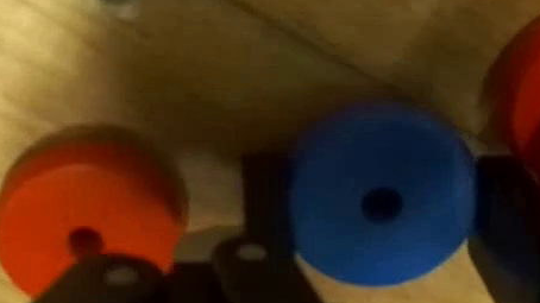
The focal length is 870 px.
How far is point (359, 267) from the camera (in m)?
0.159
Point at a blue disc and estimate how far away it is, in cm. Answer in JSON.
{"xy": [382, 165], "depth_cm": 15.1}
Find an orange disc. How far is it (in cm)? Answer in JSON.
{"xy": [92, 197], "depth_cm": 15.8}
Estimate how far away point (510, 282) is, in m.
0.149
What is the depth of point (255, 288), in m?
0.116
